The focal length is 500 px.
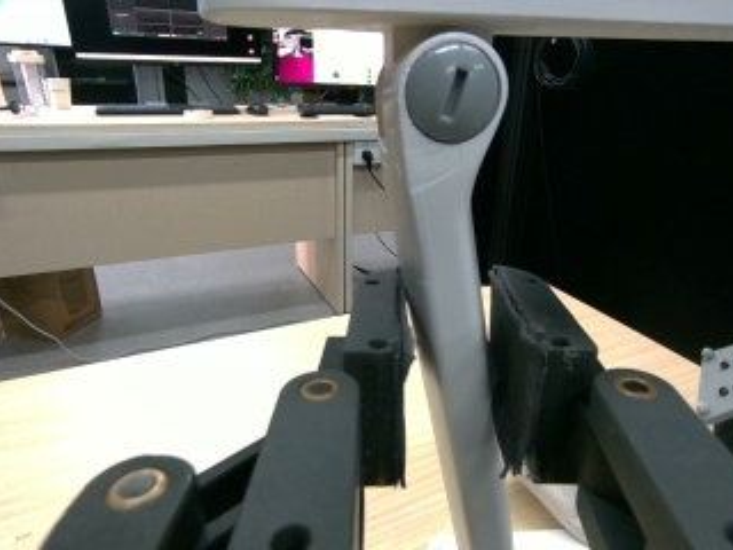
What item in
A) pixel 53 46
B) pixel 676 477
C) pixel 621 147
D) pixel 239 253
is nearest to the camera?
pixel 676 477

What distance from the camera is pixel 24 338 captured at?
180.6cm

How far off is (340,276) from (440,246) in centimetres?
185.6

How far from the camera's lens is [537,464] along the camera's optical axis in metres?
0.079

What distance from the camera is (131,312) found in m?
1.995

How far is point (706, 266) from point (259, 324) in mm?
1465

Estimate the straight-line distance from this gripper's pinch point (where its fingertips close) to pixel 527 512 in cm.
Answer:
30.2

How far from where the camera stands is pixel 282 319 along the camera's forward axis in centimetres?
195.8

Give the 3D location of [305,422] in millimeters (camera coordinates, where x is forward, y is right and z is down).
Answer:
(64, -8, 19)

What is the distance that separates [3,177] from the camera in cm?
141.1

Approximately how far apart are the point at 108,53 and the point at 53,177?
1.754 ft

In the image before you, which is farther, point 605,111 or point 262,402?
point 605,111

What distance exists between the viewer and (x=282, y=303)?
2082 mm

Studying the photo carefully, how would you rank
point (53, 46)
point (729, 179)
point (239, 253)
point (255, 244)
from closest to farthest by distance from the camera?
point (729, 179) < point (255, 244) < point (239, 253) < point (53, 46)

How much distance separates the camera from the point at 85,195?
150.7cm

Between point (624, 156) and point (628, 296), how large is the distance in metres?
0.378

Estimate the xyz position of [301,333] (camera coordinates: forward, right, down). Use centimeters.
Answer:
(58.2, -7.4, 6.7)

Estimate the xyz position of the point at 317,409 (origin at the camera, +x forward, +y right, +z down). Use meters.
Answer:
(0.067, -0.006, 0.018)

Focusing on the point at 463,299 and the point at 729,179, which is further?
the point at 729,179

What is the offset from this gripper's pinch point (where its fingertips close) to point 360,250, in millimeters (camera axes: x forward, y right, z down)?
(2392, -43, -128)

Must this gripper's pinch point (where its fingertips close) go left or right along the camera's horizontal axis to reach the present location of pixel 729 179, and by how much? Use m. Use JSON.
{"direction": "right", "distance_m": 0.788}

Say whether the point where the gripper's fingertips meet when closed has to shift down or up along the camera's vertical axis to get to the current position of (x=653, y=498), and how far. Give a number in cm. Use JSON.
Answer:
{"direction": "down", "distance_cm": 1.7}

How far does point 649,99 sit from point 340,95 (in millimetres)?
1229

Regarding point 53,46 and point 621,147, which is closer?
point 621,147

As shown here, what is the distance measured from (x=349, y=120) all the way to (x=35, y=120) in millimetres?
916

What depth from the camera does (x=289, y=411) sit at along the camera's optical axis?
66mm

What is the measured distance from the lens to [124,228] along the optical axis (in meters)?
1.583
